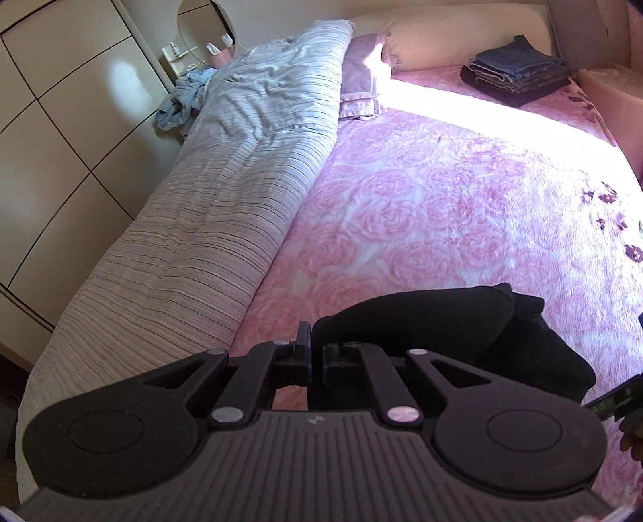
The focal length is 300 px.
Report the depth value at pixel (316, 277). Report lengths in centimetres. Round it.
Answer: 50 centimeters
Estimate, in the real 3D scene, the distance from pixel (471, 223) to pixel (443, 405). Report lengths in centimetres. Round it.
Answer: 45 centimeters
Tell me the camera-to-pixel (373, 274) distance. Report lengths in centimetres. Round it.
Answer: 46 centimeters
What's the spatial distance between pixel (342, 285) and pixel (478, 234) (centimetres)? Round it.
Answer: 23 centimeters
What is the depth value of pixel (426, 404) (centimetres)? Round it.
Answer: 7 centimeters
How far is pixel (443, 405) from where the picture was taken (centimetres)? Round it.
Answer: 7 centimeters
